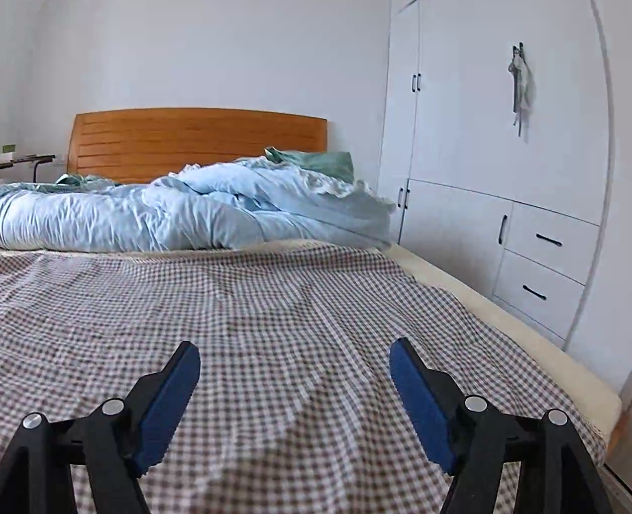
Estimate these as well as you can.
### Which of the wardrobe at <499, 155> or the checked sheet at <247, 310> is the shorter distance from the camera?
Of the checked sheet at <247, 310> and the wardrobe at <499, 155>, the one nearer the lens is the checked sheet.

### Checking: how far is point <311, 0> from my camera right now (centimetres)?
The range from the camera to point <311, 0> is 170.4 cm.

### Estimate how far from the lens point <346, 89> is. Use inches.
Point <346, 89> has a depth from the camera of 77.7 in.

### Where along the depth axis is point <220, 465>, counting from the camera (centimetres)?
Looking through the camera, point <220, 465> is about 21.4 cm away.

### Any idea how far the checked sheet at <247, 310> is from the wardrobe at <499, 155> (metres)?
As the crow flies, the checked sheet at <247, 310> to the wardrobe at <499, 155> is 1.200 m.

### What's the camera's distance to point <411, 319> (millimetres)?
Measured from the camera, point <411, 319> is 575 mm away.

